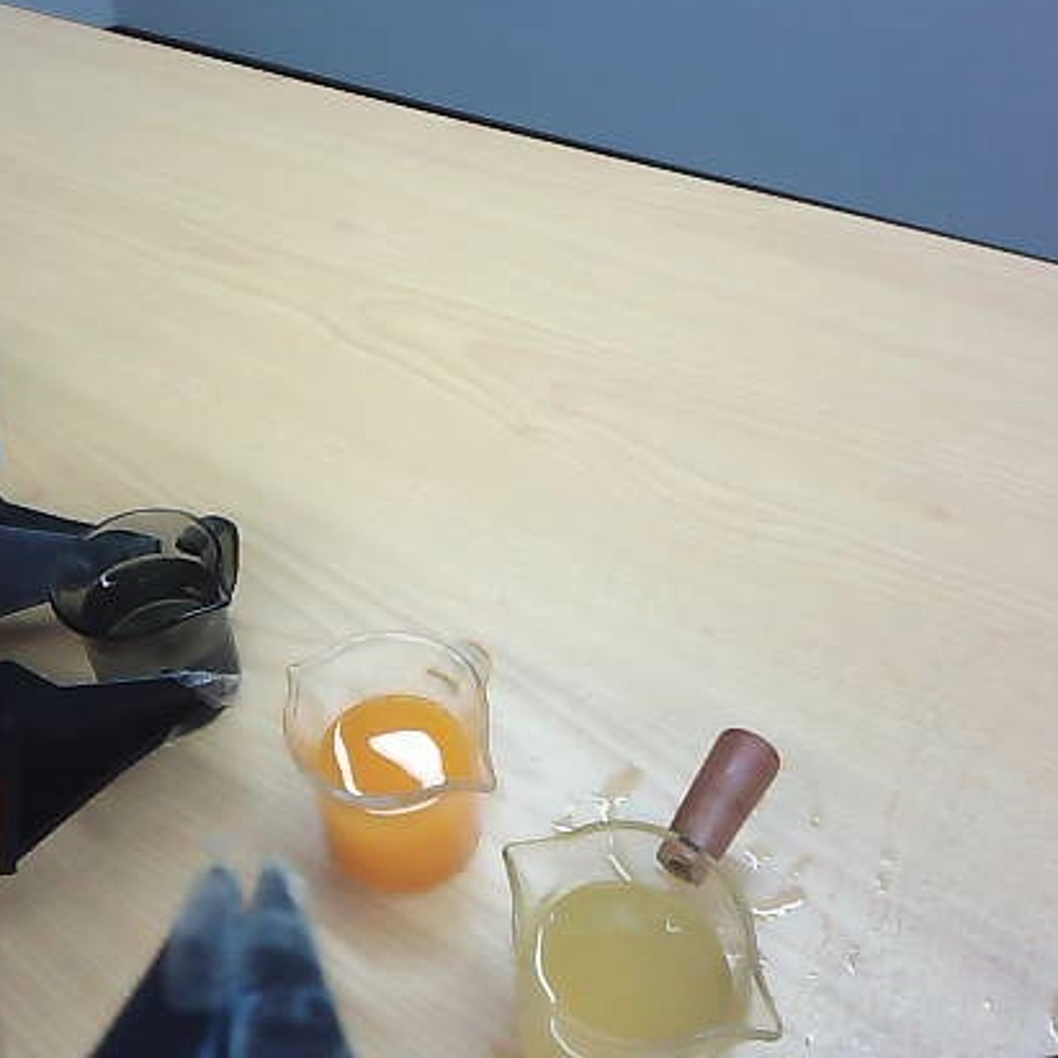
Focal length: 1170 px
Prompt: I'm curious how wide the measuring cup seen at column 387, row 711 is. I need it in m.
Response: Around 0.060 meters.

